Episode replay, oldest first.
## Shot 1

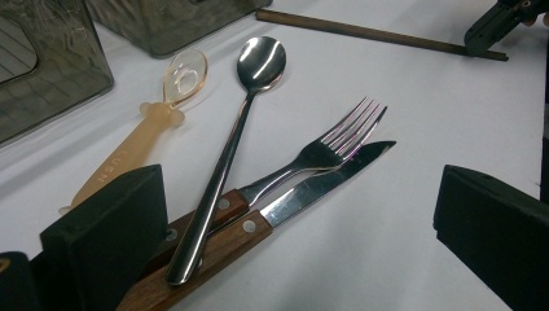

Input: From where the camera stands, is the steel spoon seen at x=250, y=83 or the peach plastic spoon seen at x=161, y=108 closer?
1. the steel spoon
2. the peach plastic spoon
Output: 2.
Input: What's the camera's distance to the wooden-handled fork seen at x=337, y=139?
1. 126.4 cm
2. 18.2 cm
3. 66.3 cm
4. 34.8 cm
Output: 2.
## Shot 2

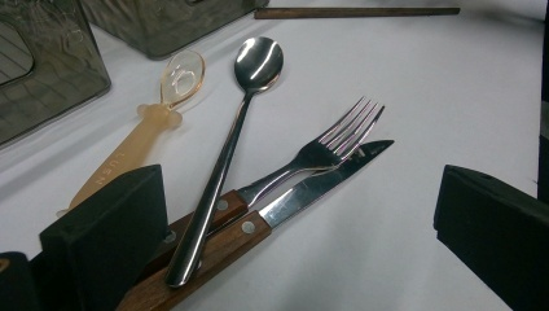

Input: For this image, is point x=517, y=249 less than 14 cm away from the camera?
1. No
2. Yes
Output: 2.
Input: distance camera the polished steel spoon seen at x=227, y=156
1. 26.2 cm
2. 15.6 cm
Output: 2.
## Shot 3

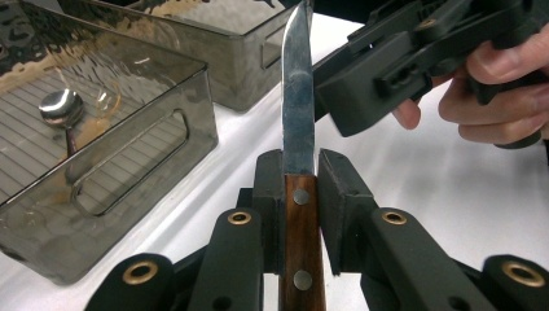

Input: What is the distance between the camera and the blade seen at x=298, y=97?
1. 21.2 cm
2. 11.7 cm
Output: 2.
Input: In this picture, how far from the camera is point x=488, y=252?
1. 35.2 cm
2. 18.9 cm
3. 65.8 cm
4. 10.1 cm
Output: 2.
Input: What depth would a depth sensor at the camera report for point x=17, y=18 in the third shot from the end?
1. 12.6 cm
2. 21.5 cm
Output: 1.
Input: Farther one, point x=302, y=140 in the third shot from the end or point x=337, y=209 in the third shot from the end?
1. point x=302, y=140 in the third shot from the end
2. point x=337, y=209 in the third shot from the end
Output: 1.
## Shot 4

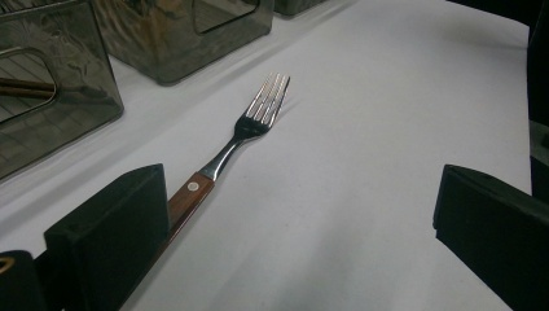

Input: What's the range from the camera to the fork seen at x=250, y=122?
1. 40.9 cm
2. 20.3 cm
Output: 2.
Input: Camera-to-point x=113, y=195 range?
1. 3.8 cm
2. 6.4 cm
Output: 2.
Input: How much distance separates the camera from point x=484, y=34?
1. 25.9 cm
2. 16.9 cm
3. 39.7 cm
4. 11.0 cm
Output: 3.
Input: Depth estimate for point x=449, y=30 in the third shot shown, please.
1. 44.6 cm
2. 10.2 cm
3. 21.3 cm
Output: 2.
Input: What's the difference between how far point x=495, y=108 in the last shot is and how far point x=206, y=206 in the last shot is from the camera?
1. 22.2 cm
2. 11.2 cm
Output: 2.
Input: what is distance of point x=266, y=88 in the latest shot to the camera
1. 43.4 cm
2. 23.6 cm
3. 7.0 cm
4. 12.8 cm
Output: 2.
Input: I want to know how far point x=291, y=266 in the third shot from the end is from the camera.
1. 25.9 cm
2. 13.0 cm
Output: 2.
